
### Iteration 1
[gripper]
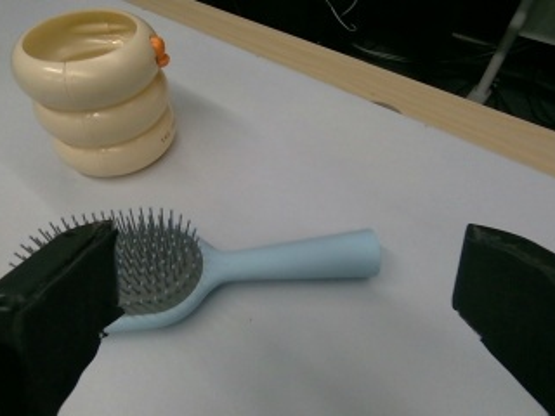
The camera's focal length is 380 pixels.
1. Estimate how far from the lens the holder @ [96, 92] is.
23.7 centimetres.
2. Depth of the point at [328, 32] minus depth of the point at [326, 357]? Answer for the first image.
134.1 centimetres.

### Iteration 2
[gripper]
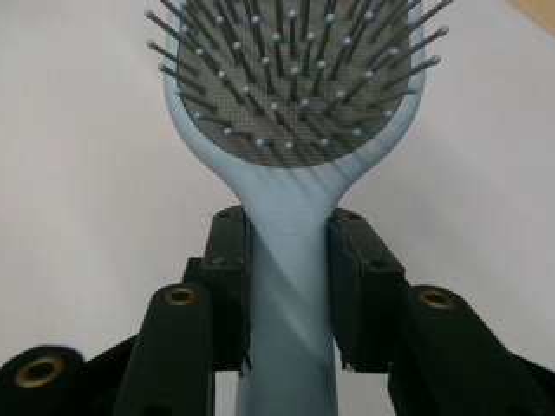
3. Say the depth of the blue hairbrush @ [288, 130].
9.6 centimetres.
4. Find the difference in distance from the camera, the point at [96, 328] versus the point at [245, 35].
10.6 centimetres.
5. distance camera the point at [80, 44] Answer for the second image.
26.9 centimetres.

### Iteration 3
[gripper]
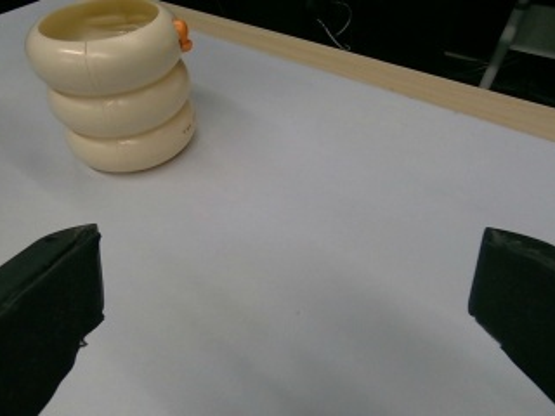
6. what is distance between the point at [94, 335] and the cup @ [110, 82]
14.9 centimetres.
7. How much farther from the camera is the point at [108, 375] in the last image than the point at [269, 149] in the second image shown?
8.6 centimetres.
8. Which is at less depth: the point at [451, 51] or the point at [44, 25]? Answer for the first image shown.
The point at [44, 25].
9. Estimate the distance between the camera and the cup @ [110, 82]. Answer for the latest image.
22.3 centimetres.
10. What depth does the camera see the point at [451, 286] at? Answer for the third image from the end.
24.8 centimetres.
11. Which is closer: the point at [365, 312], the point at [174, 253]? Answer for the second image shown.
The point at [365, 312].
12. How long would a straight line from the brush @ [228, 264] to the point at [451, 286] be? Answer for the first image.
14.3 centimetres.
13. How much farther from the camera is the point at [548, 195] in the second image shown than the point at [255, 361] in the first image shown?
4.2 centimetres.
